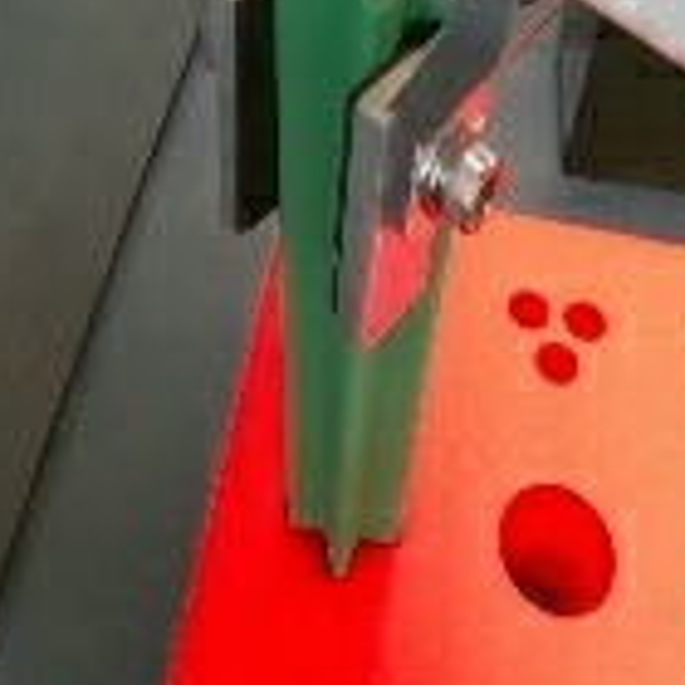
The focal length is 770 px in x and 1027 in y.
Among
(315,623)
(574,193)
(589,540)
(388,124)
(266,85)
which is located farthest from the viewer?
(574,193)

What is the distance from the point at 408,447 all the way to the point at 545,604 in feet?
0.37

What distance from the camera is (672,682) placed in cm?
22.4

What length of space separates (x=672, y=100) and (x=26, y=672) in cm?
33.6

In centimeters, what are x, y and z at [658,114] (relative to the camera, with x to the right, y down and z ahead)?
(14.8, -8.0, 38.0)

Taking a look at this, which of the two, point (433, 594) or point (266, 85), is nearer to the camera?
point (266, 85)

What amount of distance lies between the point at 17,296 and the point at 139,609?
4.33 inches

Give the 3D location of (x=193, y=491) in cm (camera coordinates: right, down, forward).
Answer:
(-6.0, 4.5, 30.1)

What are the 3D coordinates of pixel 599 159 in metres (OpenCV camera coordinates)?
(0.127, -0.068, 0.398)

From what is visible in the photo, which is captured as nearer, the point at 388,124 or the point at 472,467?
the point at 388,124

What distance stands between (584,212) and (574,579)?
17.4 centimetres

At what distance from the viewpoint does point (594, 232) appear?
313 millimetres

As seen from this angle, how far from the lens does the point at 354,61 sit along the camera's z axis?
0.12 m

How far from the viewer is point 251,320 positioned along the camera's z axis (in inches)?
13.63

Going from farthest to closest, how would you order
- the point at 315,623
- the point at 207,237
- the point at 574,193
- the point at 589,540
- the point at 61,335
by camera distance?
the point at 574,193 → the point at 207,237 → the point at 61,335 → the point at 589,540 → the point at 315,623

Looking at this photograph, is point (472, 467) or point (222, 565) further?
point (472, 467)

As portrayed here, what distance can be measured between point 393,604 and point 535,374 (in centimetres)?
8.6

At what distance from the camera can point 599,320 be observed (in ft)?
0.97

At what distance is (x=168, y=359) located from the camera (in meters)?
0.33

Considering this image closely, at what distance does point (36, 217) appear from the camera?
0.32 meters

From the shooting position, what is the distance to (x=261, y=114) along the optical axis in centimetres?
13.5

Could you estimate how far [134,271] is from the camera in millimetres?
357

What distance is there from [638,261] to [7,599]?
258 millimetres
